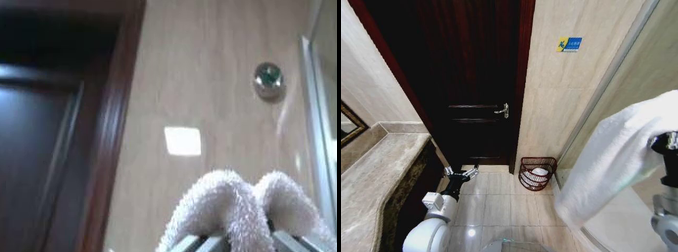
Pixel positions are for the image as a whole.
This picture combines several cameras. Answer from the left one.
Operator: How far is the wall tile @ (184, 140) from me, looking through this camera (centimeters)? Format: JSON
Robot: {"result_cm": 85.6}
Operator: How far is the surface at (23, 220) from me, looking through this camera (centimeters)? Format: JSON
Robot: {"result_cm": 93.1}
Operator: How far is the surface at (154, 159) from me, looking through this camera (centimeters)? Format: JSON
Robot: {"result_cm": 84.1}
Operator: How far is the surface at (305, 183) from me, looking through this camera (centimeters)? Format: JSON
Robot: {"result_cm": 76.2}
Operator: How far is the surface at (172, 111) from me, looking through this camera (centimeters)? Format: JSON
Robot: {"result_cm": 89.8}
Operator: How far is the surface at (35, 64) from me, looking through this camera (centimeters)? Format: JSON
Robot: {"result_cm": 113.6}
